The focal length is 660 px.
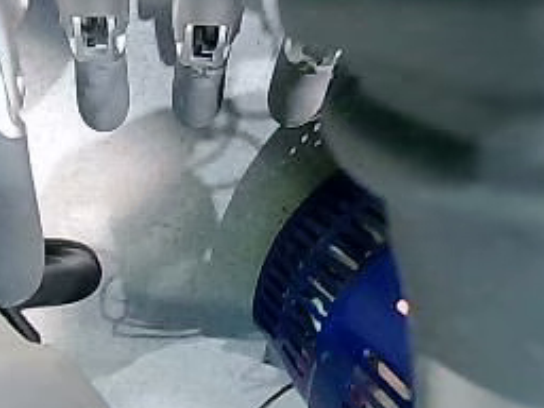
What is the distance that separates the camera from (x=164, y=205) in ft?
2.230

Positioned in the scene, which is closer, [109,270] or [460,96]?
[460,96]

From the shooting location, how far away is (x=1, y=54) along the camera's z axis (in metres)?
0.117

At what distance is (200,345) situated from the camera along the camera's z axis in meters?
0.756

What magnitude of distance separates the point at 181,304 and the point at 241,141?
192 mm

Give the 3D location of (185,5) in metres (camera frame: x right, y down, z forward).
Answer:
(-0.019, -0.042, 0.144)

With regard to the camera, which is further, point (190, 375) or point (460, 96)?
point (190, 375)

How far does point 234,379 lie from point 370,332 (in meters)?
0.293

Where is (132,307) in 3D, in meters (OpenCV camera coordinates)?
(-0.151, 0.113, 0.707)

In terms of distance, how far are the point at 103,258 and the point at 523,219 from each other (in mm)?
644

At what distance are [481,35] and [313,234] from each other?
0.623 m

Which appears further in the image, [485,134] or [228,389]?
[228,389]

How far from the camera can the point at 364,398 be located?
1.749ft

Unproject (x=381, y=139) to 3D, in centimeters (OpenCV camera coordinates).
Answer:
(1.0, -0.6, 6.8)

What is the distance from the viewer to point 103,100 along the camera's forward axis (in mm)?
168

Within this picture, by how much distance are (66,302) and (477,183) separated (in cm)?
61.0

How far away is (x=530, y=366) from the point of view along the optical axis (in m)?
0.070

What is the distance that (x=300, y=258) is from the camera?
2.216 ft

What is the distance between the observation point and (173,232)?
2.276 feet

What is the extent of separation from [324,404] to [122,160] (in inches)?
11.69

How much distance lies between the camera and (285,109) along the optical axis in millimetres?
168
